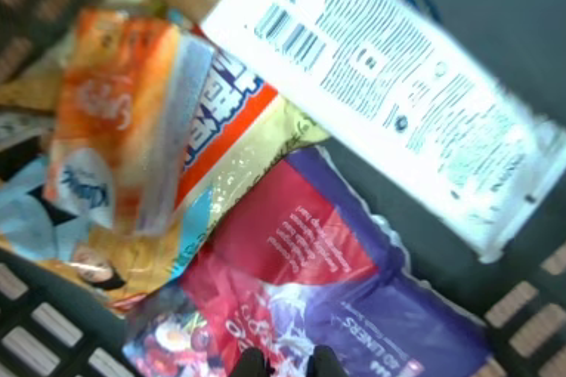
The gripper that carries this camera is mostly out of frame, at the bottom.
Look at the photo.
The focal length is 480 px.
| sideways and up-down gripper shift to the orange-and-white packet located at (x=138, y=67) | Left by 48 mm, up by 41 mm |
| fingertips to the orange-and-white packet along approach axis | 99 mm |
